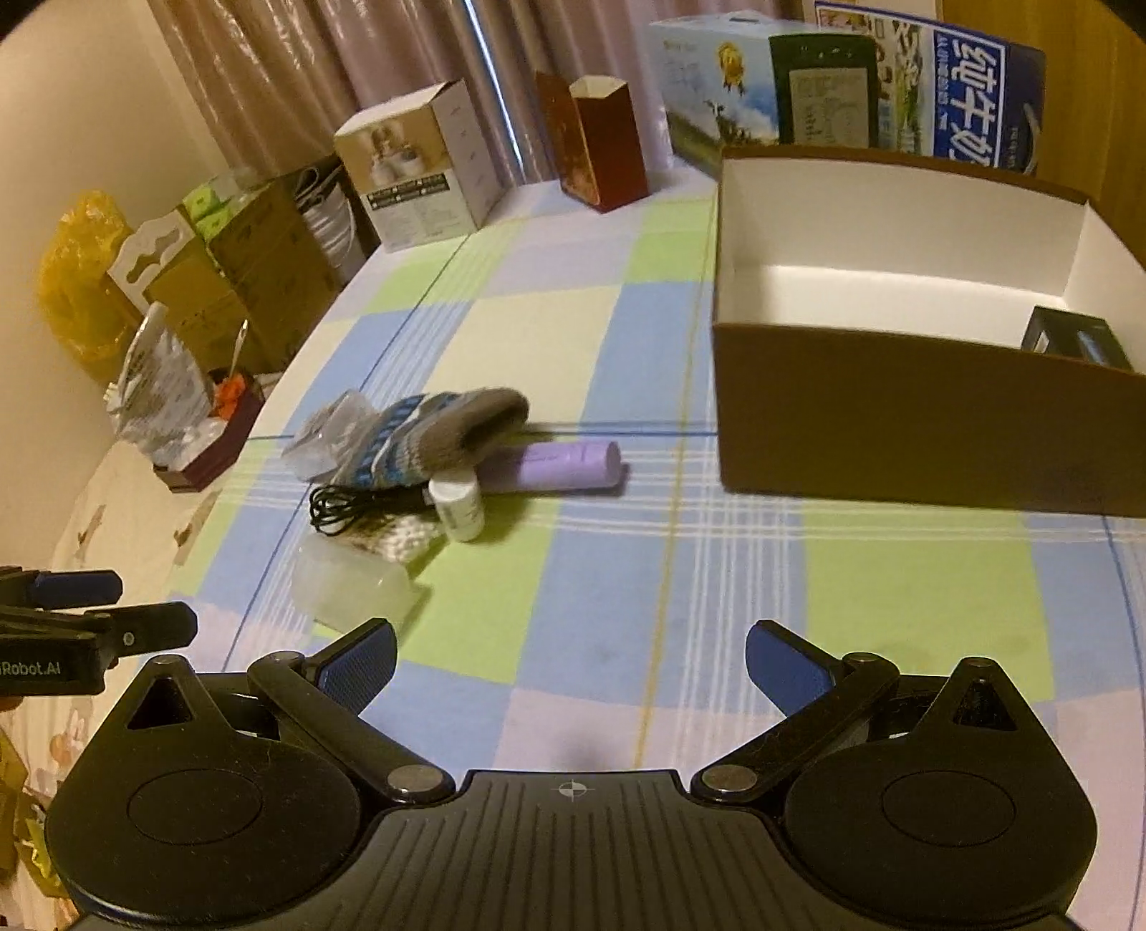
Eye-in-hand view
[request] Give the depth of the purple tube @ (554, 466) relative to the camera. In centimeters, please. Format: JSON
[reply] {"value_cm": 32.1}
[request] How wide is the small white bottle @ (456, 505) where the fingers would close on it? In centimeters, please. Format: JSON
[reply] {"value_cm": 2.7}
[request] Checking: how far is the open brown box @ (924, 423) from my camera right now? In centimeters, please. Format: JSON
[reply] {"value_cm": 21.7}
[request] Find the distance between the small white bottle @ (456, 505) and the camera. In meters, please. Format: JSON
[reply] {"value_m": 0.297}
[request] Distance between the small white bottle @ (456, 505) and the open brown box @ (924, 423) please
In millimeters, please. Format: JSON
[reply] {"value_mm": 251}
